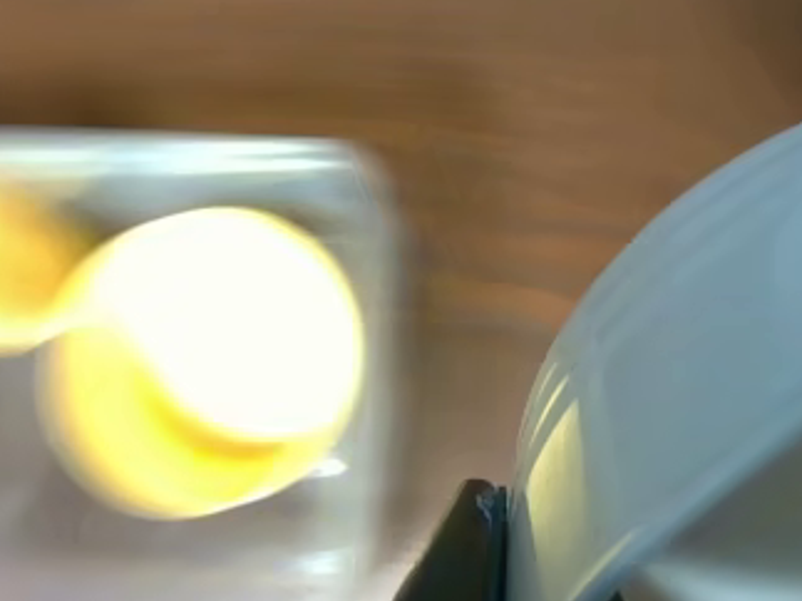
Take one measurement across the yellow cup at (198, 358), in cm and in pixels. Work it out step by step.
Physical span ≈ 11.5 cm
Endpoints: (153, 222), (245, 500)
Span in pixels = √((245 - 153)² + (500 - 222)²) = 293 px
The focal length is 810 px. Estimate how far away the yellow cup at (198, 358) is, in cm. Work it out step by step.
Distance from the camera = focal length × physical span / span in pixels = 810 × 11.5 / 293 = 31.8 cm
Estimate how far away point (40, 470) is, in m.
0.378
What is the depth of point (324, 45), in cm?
38.9
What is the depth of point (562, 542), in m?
0.074
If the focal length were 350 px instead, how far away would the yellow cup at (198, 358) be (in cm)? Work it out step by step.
Distance from the camera = focal length × physical span / span in pixels = 350 × 11.5 / 293 = 13.7 cm
